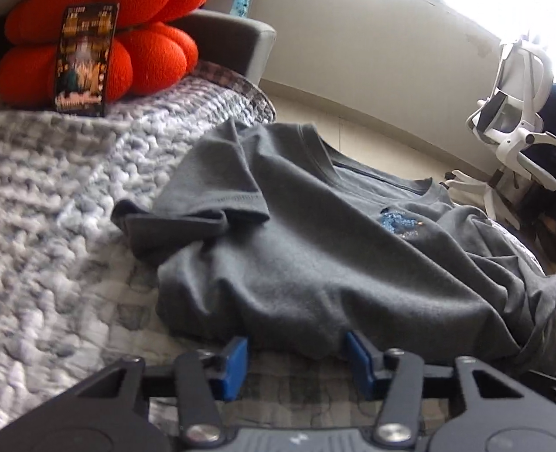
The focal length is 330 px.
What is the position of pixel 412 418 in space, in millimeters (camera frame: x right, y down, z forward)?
(30, 42, 59)

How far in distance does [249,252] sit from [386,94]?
2108mm

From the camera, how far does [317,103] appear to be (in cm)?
204.2

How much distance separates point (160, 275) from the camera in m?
0.151

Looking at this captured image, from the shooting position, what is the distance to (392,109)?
6.583 ft

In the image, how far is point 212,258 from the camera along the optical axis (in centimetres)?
17.1

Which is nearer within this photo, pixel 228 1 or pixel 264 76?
pixel 228 1

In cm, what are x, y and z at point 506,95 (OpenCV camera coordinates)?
(109.8, -68.6, 122.5)

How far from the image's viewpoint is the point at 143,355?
14.0cm

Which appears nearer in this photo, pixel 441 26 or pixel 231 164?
pixel 231 164

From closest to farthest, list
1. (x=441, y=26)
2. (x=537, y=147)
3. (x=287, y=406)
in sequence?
1. (x=287, y=406)
2. (x=537, y=147)
3. (x=441, y=26)

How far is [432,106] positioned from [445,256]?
2134 millimetres

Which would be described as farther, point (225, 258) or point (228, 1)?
point (228, 1)

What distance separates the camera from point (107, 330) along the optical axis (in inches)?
5.75

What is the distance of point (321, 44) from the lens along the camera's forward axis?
183.1cm

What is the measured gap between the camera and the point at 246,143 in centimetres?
31.5

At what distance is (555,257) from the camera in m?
1.412

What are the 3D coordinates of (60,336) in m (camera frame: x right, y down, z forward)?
(-0.115, 0.053, 0.135)

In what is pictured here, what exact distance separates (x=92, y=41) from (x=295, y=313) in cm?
39.8

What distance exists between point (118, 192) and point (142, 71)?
266mm

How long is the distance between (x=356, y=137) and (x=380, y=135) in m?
0.311

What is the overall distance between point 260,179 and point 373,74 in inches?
78.67

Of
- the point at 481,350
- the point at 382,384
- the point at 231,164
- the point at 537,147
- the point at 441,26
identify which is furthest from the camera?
the point at 441,26
